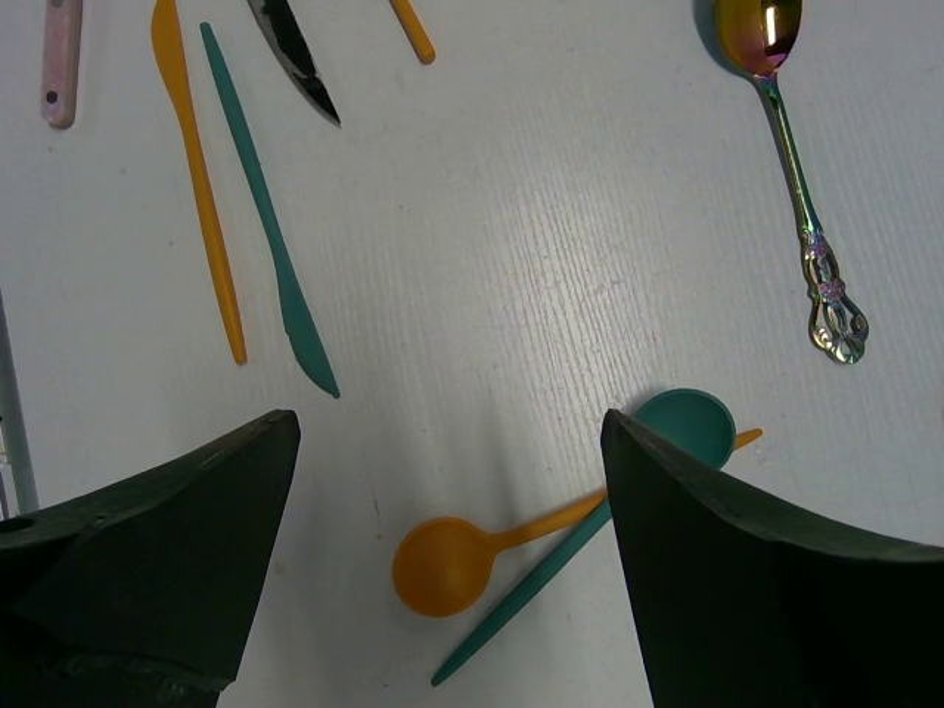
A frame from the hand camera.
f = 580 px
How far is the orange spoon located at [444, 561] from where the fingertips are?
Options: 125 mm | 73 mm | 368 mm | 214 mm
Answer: 125 mm
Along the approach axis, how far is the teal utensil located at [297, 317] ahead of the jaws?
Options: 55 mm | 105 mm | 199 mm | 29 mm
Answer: 105 mm
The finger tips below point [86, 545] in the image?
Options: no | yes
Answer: no
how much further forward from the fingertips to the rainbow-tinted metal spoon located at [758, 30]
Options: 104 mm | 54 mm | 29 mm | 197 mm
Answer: 197 mm
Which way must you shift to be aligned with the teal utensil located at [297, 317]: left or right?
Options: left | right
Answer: left
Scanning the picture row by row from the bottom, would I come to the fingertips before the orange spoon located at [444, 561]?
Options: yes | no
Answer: no
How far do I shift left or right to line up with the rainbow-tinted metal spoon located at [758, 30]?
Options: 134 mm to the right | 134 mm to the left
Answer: 134 mm to the right
